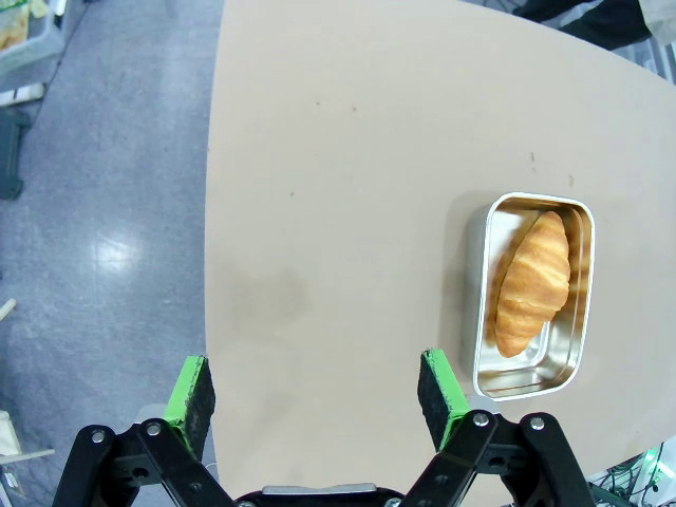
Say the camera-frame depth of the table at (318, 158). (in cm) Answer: 32.6 centimeters
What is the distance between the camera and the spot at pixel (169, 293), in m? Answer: 1.169 meters
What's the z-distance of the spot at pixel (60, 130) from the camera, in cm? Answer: 106.9 centimeters
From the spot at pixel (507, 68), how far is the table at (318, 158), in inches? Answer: 8.8 inches
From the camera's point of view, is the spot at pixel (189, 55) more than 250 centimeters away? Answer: no
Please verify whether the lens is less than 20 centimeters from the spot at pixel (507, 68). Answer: no
